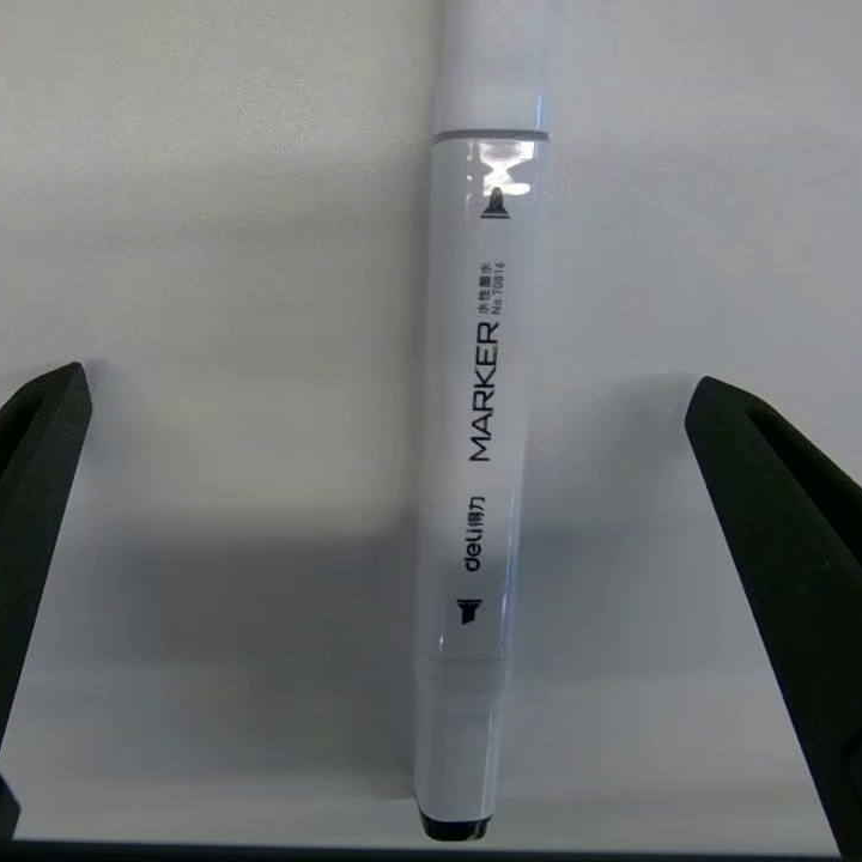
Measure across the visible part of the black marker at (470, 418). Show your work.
Real span: about 1.6 cm
Edge pixels: (422, 417), (528, 421)
Span in the image = sqrt((528 - 422)^2 + (421 - 417)^2) = 106 px
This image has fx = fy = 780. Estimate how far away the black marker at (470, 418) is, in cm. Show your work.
Distance from the camera = focal length * real span / span in the image = 780 * 1.6 / 106 = 11.8 cm
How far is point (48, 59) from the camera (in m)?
0.12
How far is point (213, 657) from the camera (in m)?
0.13
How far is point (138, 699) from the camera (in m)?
0.14
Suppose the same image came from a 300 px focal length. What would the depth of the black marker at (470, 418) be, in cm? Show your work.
Distance from the camera = focal length * real span / span in the image = 300 * 1.6 / 106 = 4.5 cm
